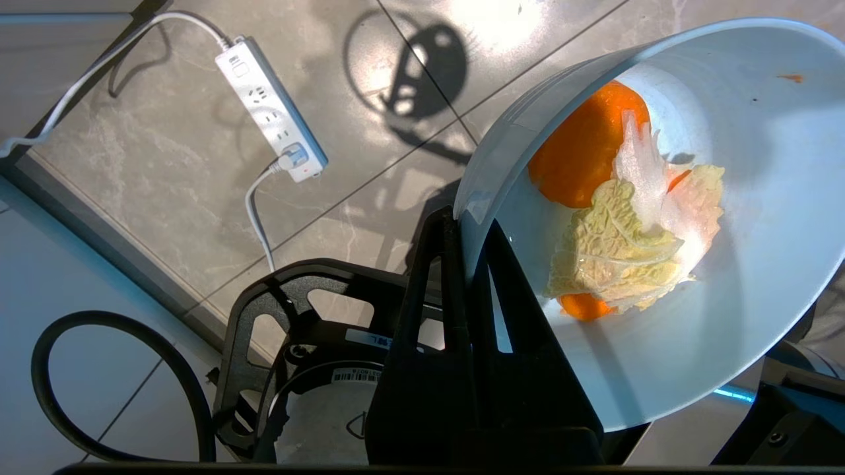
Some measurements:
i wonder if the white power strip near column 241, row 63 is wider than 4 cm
Yes
